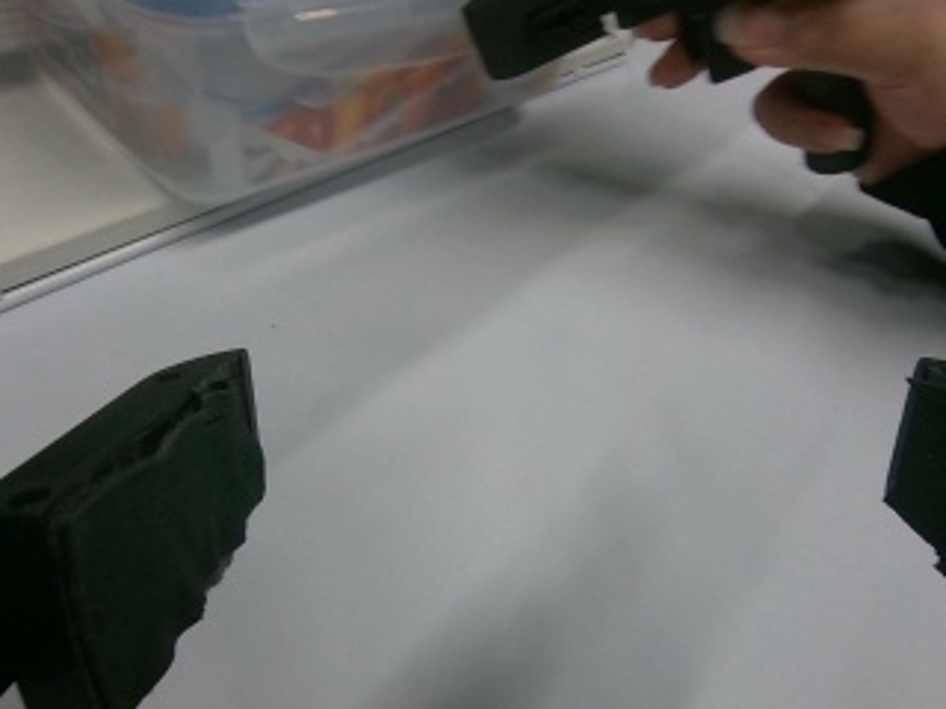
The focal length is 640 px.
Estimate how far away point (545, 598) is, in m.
0.156
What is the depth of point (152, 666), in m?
0.064
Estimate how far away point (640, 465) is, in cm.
19.0
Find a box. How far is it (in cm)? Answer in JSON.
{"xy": [249, 93], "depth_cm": 17.1}
